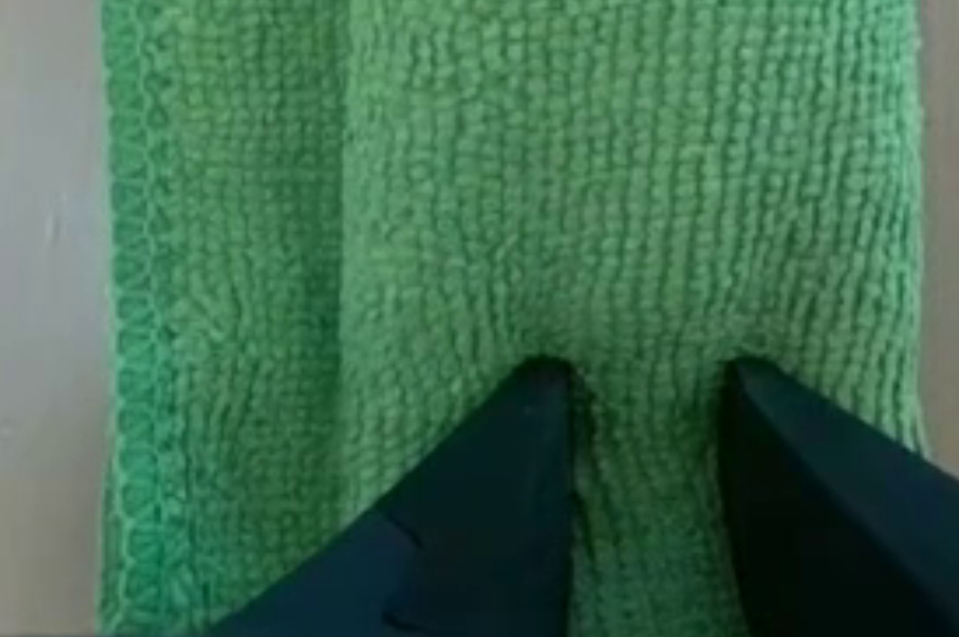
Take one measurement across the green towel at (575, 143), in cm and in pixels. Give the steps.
Physical size ≈ 7.6 cm
Opposite edges: (113, 143), (918, 143)
Apparent size = 918 − 113 = 805 px
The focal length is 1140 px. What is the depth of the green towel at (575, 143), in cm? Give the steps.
Depth = focal length × physical size / apparent size = 1140 × 7.6 / 805 = 10.8 cm
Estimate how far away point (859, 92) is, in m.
0.10
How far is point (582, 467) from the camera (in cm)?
10.2
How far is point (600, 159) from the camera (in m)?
0.10
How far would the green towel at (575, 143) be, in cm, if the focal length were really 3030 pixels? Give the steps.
Depth = focal length × physical size / apparent size = 3030 × 7.6 / 805 = 28.6 cm
